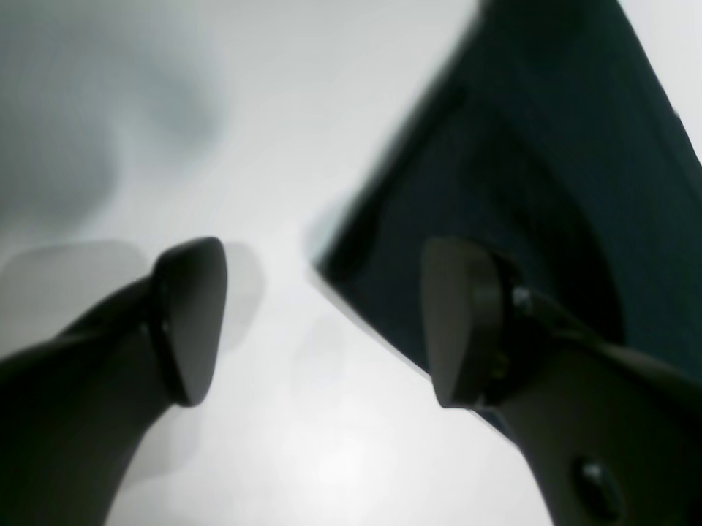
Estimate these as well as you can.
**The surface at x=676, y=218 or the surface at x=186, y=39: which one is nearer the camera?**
The surface at x=186, y=39, it seems.

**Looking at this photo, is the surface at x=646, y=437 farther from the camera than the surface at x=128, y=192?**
No.

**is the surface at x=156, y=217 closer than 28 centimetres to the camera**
Yes.

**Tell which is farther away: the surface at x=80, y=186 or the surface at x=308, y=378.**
It would be the surface at x=308, y=378.

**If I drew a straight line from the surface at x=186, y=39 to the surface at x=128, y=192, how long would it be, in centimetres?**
Just about 6.8 centimetres.

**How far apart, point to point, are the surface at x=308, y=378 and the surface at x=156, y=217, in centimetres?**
Just about 9.3 centimetres.

